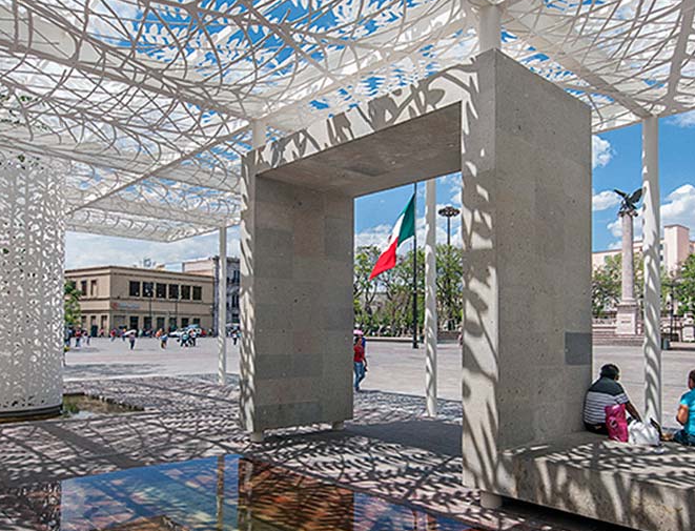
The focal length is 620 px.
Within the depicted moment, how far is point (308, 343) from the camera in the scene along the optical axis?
36.2 feet

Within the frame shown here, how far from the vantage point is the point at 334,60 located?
1290 centimetres

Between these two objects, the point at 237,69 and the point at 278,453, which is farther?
the point at 237,69

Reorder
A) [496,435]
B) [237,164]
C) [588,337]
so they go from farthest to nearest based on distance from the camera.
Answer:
[237,164] > [588,337] > [496,435]

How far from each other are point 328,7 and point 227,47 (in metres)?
3.00

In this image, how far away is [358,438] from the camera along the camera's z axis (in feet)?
34.7

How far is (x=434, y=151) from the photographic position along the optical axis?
8979 millimetres

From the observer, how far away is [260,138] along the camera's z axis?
15.0 meters

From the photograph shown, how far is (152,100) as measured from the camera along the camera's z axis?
47.2 ft

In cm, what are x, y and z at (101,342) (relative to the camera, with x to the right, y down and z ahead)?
(-2201, 684, 5649)

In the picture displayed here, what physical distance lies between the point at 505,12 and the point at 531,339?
514 centimetres

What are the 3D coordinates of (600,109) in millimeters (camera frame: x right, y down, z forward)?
(5640, -3465, 13565)

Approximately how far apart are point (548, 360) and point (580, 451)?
1.16m

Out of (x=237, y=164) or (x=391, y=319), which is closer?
(x=237, y=164)

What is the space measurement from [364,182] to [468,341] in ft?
15.5

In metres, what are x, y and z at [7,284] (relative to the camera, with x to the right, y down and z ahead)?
(-7.30, 0.40, 13.58)

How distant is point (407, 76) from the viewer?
13.6 metres

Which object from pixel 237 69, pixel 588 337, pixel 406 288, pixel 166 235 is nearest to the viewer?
pixel 588 337

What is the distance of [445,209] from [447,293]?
10111 millimetres

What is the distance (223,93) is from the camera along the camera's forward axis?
13.8 meters

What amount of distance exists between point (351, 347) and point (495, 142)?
5805 mm

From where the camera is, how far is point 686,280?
170 ft

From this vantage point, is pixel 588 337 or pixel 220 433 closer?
pixel 588 337
